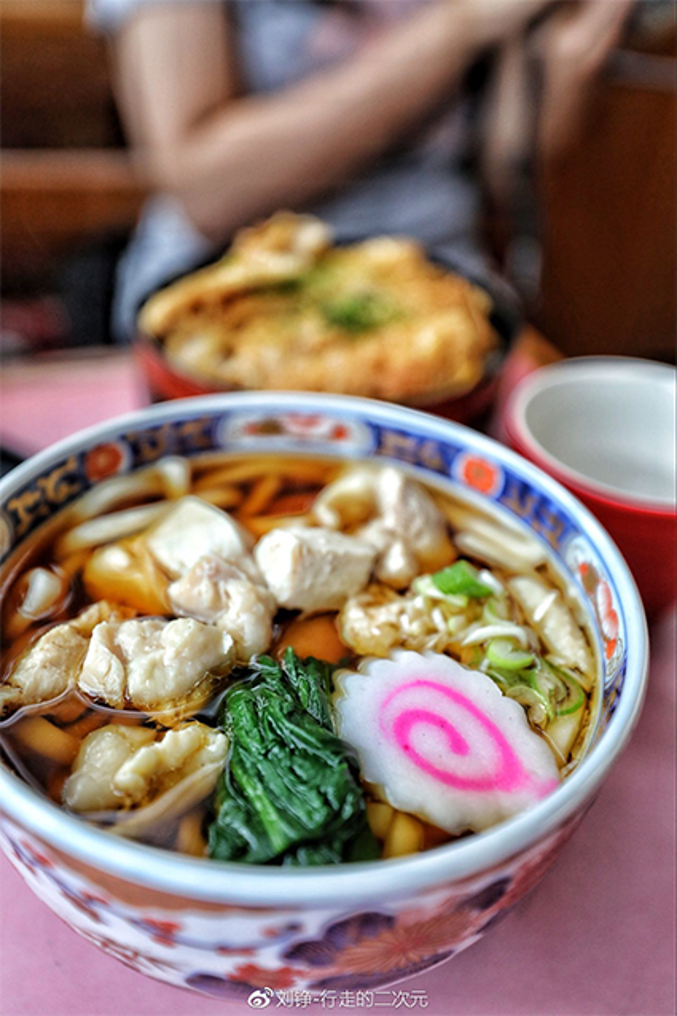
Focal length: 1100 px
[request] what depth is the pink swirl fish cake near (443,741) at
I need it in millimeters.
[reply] 270 mm.
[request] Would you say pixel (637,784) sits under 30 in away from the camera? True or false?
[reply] True.
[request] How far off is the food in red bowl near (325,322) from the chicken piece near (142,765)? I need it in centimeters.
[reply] 24.9 cm.
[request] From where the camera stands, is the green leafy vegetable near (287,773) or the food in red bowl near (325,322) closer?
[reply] The green leafy vegetable.
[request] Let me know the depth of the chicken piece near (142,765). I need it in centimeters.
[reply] 25.6 cm.
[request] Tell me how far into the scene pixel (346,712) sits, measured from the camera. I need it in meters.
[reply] 0.277 m.
